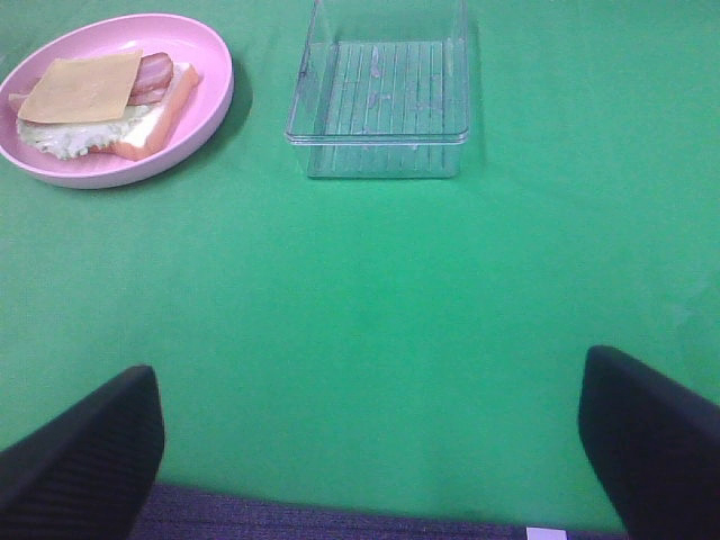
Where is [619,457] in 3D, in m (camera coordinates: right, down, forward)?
(0.046, 0.037, 0.101)

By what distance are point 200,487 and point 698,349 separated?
0.296m

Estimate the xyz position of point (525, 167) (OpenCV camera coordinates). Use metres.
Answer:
(0.124, -0.062, 0.421)

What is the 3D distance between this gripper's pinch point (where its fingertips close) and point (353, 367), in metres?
0.229

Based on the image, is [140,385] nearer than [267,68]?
Yes

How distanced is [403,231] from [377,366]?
4.04 inches

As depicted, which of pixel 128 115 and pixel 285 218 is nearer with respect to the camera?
pixel 285 218

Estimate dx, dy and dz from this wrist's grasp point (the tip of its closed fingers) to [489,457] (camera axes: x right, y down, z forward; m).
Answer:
(0.071, 0.082, 0.189)

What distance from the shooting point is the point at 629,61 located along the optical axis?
0.474 m

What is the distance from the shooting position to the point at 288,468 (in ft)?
1.039

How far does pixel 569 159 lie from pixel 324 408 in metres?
0.256

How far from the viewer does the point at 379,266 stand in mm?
385

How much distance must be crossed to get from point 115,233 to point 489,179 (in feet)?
0.926

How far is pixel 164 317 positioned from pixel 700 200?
37.2 centimetres

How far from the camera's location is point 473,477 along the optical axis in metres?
0.305

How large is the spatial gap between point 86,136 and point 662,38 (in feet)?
1.585

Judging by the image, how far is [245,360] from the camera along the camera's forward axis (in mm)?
356

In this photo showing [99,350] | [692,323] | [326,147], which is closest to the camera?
[692,323]

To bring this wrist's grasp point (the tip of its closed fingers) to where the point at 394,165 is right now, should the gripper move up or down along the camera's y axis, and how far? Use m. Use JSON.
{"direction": "up", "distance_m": 0.093}

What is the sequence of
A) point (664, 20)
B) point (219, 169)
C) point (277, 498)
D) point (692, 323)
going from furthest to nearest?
1. point (664, 20)
2. point (219, 169)
3. point (692, 323)
4. point (277, 498)

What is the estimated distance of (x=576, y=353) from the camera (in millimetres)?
337

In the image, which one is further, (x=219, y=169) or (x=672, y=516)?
(x=219, y=169)

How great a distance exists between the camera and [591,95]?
0.456 m

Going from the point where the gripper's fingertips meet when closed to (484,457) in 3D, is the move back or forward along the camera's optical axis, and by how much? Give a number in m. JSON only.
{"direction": "forward", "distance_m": 0.189}

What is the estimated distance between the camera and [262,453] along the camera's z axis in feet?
1.059

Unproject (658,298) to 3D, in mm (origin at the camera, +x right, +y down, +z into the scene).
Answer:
(185, 30, 352)

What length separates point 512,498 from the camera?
297 millimetres
